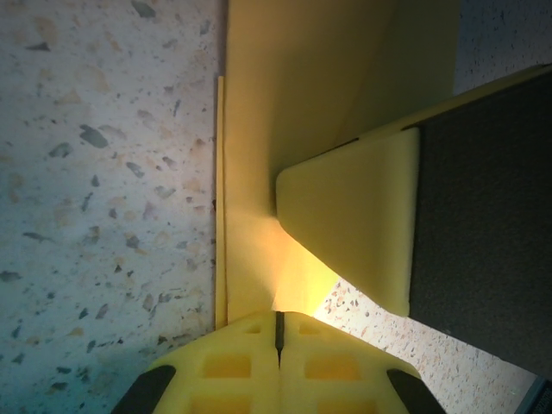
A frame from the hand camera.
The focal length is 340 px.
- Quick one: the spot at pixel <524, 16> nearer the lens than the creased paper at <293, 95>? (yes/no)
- no
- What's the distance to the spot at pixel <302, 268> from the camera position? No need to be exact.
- 10 centimetres
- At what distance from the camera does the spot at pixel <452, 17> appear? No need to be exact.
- 13 centimetres
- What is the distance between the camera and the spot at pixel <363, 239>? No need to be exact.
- 6 centimetres
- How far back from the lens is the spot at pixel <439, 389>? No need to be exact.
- 17 centimetres
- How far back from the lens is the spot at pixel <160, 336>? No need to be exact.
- 8 centimetres
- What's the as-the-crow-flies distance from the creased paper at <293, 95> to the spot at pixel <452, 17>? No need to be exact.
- 9 centimetres
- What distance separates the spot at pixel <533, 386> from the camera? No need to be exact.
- 30 centimetres
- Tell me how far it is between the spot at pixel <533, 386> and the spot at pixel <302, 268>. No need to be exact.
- 33 centimetres
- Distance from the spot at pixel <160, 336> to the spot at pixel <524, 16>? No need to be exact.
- 23 centimetres
